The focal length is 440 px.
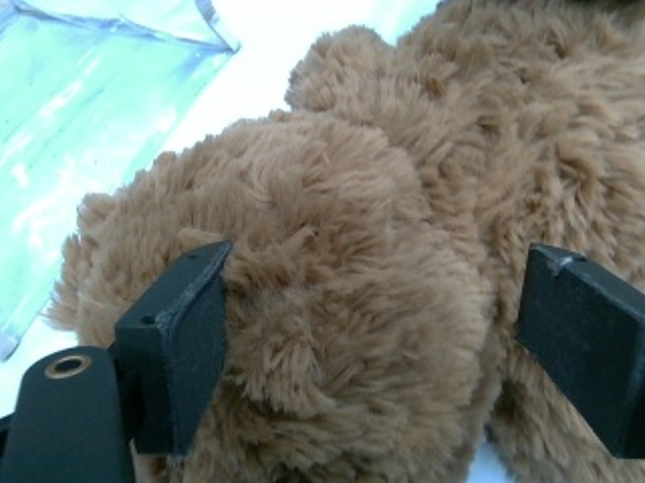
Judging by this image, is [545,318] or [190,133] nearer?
[545,318]

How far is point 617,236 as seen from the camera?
0.116 meters

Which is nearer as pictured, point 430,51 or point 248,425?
point 248,425

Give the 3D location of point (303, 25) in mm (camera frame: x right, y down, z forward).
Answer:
(-14, -163, 330)

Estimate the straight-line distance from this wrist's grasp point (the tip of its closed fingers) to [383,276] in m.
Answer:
0.021

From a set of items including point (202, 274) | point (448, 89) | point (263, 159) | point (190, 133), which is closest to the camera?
point (202, 274)

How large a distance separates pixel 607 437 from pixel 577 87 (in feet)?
0.344

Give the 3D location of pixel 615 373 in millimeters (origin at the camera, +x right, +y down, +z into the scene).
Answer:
(48, 22, 70)

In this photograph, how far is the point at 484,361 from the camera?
3.97 inches

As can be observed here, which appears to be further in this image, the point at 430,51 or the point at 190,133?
the point at 190,133

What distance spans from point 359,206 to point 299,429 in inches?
1.87

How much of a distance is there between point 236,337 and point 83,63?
32.3 cm

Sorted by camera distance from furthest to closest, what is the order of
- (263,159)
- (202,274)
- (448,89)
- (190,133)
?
(190,133), (448,89), (263,159), (202,274)

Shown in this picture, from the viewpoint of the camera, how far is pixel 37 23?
358 millimetres

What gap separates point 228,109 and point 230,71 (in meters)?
0.037

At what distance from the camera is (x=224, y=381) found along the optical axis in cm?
8.9

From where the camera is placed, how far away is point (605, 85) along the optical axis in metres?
0.133

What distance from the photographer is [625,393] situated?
0.067m

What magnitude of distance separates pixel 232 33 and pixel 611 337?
0.316m

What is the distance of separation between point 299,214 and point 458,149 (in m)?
0.052

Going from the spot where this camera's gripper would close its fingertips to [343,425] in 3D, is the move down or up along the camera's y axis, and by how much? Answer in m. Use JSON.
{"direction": "down", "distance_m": 0.029}

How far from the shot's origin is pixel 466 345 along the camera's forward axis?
0.307 ft

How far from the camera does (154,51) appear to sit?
0.328 m

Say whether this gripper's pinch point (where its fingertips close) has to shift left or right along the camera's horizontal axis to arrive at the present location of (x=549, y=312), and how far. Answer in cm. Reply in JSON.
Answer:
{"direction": "right", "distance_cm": 3.2}

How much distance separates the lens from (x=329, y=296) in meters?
0.091

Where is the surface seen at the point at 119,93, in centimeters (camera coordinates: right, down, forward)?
(-14.0, -10.3, 30.8)

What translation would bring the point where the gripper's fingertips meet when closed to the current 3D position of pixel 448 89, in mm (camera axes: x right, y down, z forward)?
(25, -55, 21)
